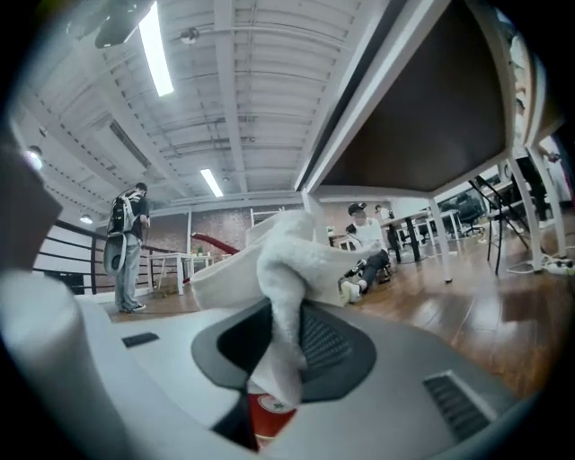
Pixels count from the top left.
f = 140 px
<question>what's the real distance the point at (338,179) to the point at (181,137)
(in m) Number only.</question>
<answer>3.08</answer>
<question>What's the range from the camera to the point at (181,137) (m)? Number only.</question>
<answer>1.92</answer>
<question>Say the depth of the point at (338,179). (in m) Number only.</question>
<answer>0.49</answer>
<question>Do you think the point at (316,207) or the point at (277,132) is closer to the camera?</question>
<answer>point at (316,207)</answer>
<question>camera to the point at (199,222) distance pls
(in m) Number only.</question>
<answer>3.88</answer>
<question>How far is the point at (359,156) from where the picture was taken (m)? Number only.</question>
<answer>0.35</answer>
